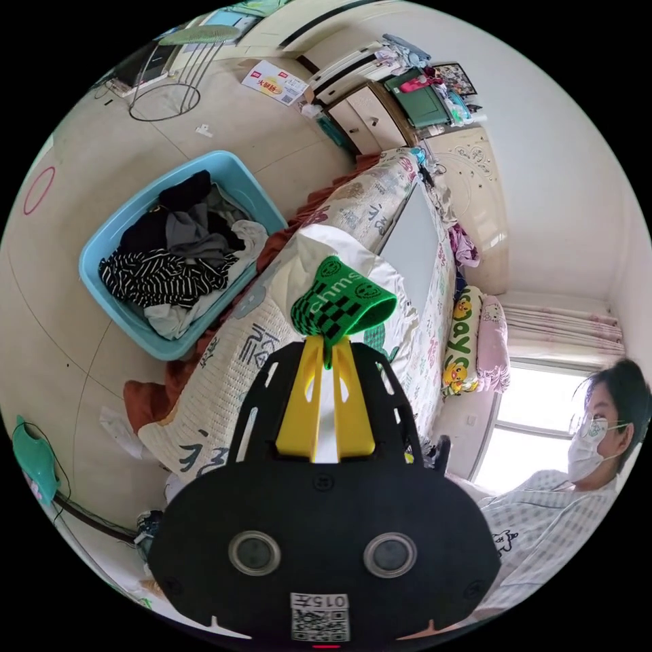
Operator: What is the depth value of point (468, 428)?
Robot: Around 1.404 m.
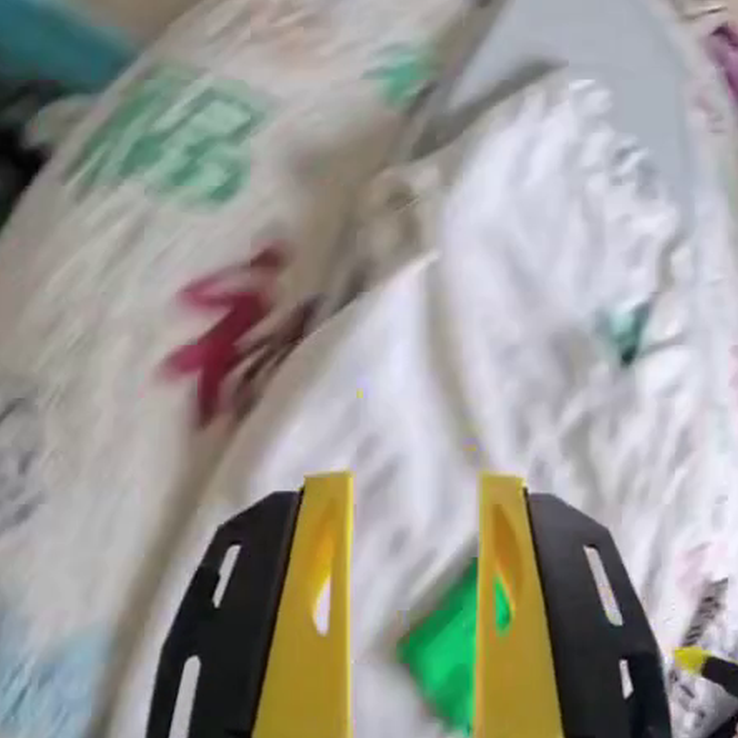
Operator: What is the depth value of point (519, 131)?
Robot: Around 0.363 m.
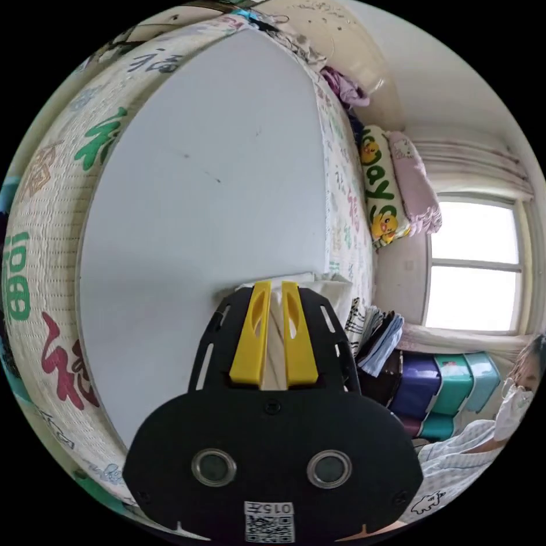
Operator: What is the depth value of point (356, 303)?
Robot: Around 0.646 m.
